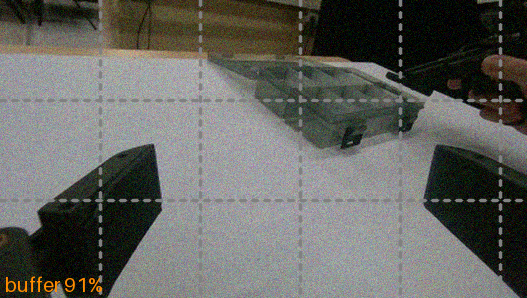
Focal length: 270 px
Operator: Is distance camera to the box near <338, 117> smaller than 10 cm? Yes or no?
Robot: No.
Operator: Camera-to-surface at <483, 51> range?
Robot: Approximately 31.8 cm.
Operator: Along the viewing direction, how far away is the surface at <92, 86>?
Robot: Approximately 28.8 cm.
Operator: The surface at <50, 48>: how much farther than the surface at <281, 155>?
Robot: Approximately 13.6 cm.
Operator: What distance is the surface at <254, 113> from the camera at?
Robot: Approximately 31.7 cm.
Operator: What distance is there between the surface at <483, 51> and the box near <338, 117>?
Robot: Approximately 21.7 cm.
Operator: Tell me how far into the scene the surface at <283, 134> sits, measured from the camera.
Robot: Approximately 29.1 cm.
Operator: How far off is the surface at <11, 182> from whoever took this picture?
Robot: Approximately 16.5 cm.
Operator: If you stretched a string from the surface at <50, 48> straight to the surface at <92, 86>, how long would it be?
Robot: Approximately 18.3 cm.
